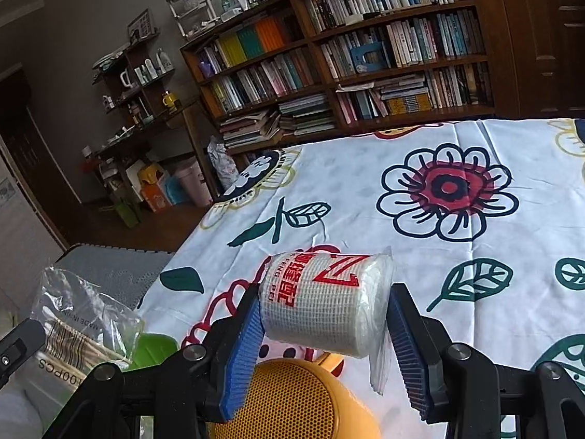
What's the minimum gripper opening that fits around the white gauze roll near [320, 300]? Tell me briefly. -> Somewhere near 44 mm.
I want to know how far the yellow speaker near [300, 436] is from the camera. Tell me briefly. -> 107 mm or so.
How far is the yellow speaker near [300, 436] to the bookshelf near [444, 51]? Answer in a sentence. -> My estimate is 1498 mm.
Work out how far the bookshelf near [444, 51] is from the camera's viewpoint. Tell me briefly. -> Around 1257 mm.
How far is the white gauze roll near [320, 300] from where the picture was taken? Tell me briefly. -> Somewhere near 98 mm.
